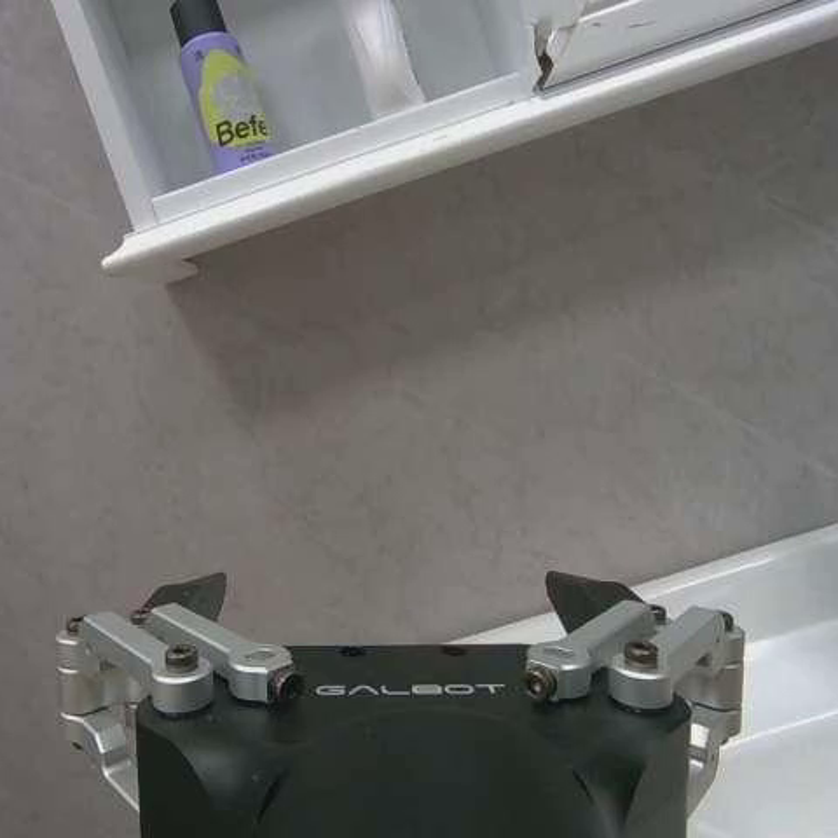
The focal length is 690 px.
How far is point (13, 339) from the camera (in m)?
0.408
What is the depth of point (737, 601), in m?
0.384
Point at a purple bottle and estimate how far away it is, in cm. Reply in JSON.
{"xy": [219, 89], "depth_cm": 33.3}
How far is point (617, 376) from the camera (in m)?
0.414
